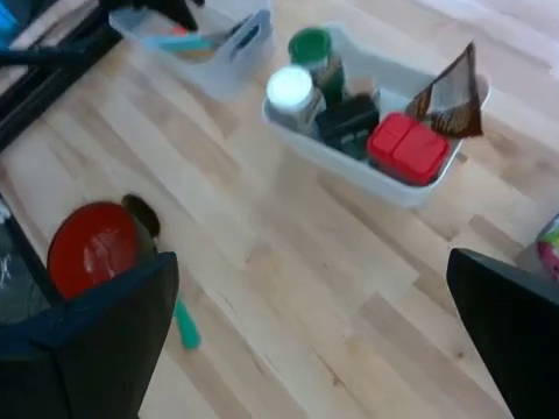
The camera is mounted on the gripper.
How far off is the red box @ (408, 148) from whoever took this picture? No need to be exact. about 33 cm
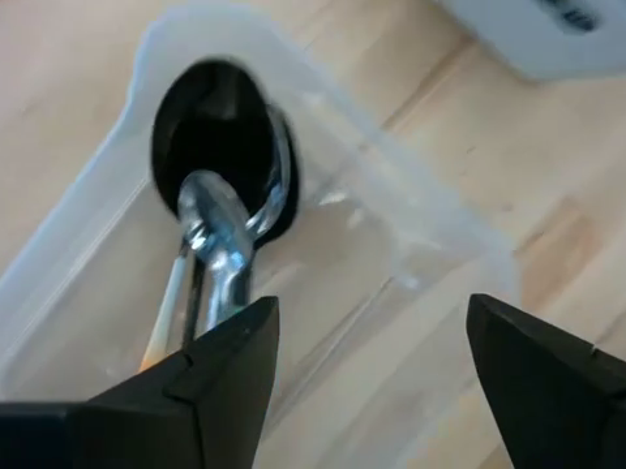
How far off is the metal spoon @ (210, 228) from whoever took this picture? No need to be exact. about 16 cm
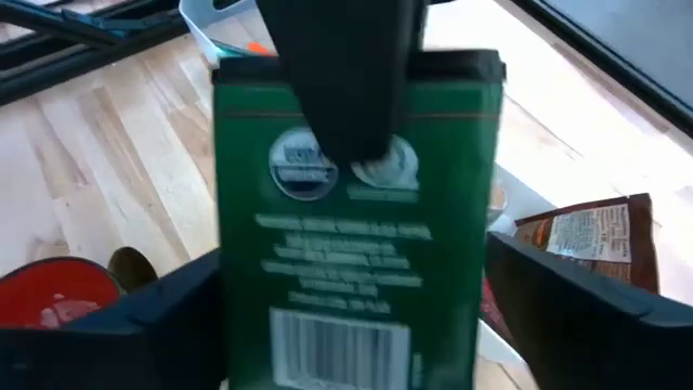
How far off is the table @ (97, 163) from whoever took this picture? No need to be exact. about 37 cm
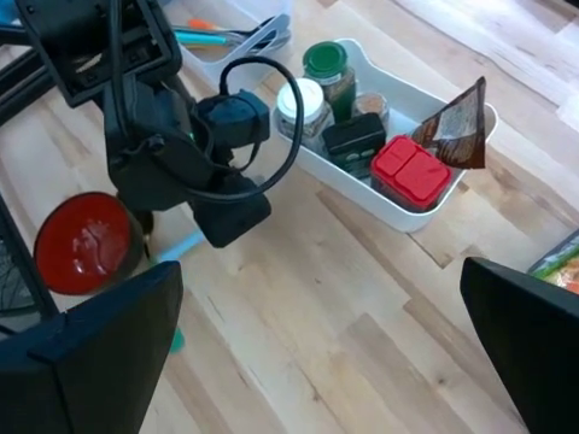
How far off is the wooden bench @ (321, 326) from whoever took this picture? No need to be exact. about 40 cm
